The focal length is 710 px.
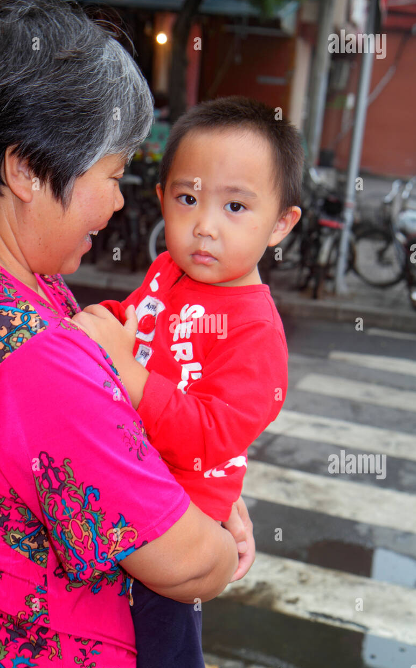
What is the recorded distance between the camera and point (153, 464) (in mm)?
1169

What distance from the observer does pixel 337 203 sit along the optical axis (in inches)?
349

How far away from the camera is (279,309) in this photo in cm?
872

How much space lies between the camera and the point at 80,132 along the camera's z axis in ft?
3.93

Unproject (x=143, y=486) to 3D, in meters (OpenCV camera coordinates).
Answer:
(-0.10, 0.25, 1.14)

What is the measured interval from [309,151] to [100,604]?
14422mm

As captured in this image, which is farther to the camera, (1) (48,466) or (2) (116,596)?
(2) (116,596)

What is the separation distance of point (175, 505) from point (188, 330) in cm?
52

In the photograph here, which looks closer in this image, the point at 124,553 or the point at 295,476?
the point at 124,553

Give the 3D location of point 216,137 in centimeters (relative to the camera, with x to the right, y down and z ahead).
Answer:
(2, -44, 159)

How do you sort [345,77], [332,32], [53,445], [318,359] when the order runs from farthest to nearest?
[332,32], [345,77], [318,359], [53,445]

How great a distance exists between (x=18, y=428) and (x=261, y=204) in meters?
0.81

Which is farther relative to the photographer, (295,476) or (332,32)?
(332,32)

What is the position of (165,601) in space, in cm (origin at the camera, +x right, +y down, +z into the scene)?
(-9, 56, 146)

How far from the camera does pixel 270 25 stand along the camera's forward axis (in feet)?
53.6

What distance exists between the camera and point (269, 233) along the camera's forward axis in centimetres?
167

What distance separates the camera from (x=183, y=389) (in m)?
1.57

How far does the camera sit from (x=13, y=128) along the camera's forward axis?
3.80 ft

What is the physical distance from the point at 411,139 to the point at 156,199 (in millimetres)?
17605

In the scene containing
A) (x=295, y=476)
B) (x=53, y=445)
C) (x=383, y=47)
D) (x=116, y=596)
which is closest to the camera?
(x=53, y=445)

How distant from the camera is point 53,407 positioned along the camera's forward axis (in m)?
1.06

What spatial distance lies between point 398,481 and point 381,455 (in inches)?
12.3

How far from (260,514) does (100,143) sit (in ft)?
10.6
